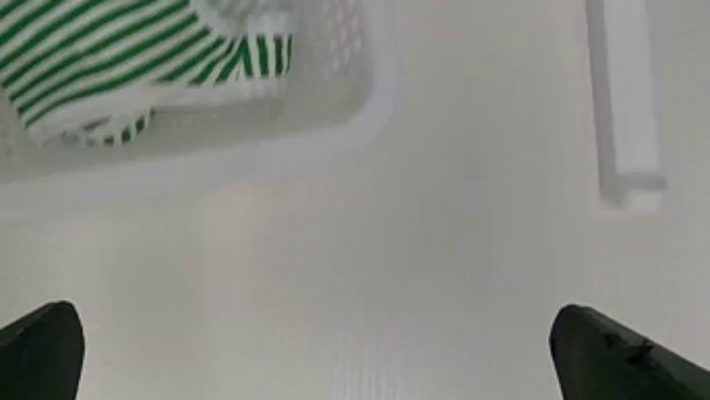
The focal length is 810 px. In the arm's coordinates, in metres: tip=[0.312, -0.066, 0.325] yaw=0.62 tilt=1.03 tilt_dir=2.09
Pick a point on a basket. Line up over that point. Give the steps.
Basket: at (363, 110)
Going straight down, the gripper lands at: (236, 338)
Gap right in the image ≈ 0.050 m
Gap up in the image ≈ 0.104 m
Image right, in the arm's axes = (cos(yaw), sin(yaw)) = (cos(0.62), sin(0.62)) = (0.814, 0.581)
Image up, in the arm's axes = (-sin(yaw), cos(yaw)) = (-0.581, 0.814)
Move = gap right × image right + gap up × image up = 0.050 × (0.814, 0.581) + 0.104 × (-0.581, 0.814) = (-0.020, 0.114) m
Goal = tip + move = (0.312, -0.066) + (-0.020, 0.114) = (0.292, 0.048) m
Length of the move = √((-0.020)² + 0.114²) = 0.116 m
Lined up before moving (within 0.02 m)? 0.116 ≥ 0.02, so no
